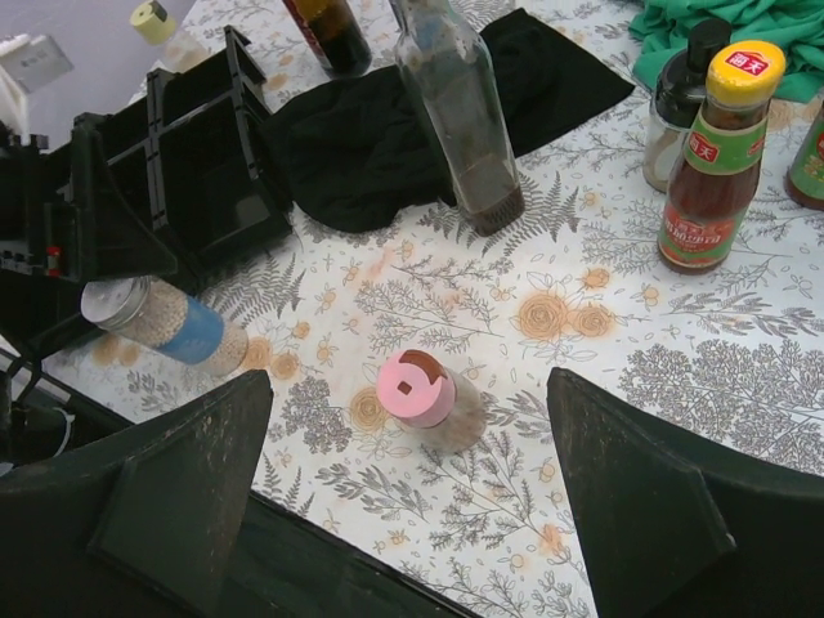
Lateral alignment with the white-lidded jar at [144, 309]: which direction should the gripper move?
left
is the pink-lidded shaker left of my fingertips? True or false?
false
If the gripper moves 20 centimeters straight forward, do its fingertips overshoot the position level with the pink-lidded shaker? True or false?
true
